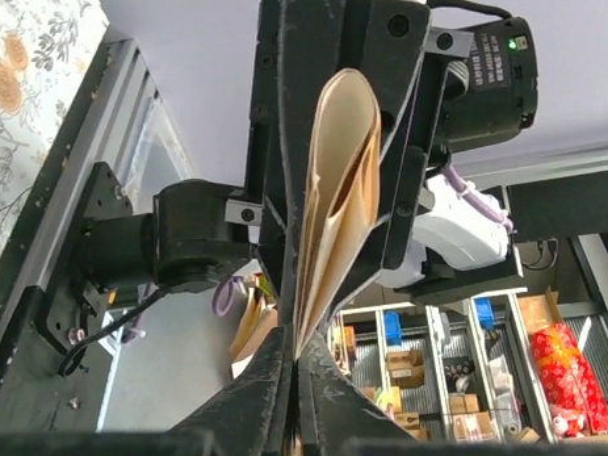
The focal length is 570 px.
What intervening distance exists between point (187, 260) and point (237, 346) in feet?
1.423

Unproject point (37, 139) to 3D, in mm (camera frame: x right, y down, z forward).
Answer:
(-222, -73, 473)

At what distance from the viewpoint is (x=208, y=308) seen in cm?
80.1

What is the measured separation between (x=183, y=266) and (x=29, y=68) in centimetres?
21.0

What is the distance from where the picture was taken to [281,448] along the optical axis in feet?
0.242

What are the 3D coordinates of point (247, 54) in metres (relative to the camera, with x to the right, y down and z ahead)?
(-0.072, -0.218, 0.729)

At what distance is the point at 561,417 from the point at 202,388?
3514 mm

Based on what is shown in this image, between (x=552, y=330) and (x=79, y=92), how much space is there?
13.223ft

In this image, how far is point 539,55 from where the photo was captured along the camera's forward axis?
28.59 inches

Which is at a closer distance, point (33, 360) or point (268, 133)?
point (268, 133)

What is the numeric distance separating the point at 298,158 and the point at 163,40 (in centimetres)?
58.9

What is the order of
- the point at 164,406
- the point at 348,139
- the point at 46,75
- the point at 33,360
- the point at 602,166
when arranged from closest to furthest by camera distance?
the point at 348,139 < the point at 33,360 < the point at 46,75 < the point at 164,406 < the point at 602,166

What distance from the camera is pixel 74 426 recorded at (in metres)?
0.438

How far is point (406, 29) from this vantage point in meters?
0.200

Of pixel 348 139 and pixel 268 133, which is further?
pixel 268 133

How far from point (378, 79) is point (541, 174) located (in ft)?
2.325

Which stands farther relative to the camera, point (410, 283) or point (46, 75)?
point (410, 283)

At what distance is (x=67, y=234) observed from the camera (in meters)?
0.477

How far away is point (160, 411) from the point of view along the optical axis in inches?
23.49

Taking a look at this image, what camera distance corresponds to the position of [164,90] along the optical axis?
2.498ft

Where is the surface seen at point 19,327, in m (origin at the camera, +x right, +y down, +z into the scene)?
(-0.207, 0.072, 0.402)

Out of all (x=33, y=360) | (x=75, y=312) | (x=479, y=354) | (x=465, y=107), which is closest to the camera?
(x=465, y=107)

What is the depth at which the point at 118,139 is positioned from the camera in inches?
24.22
